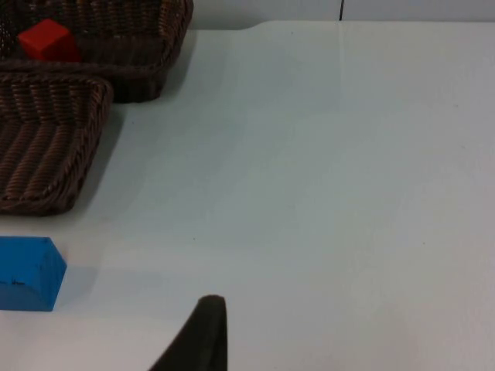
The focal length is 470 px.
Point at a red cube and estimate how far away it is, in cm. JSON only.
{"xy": [47, 42], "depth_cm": 59.1}
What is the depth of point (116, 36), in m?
0.692
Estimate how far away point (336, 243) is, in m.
0.464
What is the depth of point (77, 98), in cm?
55.5
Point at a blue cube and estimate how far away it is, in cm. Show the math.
Location: (33, 267)
Edges: (33, 237), (33, 311)
Apparent span = 311 - 237 = 74 px
Real span ≈ 6.6 cm
Distance from the camera = focal length × real span / apparent span = 470 × 6.6 / 74 = 41.9 cm
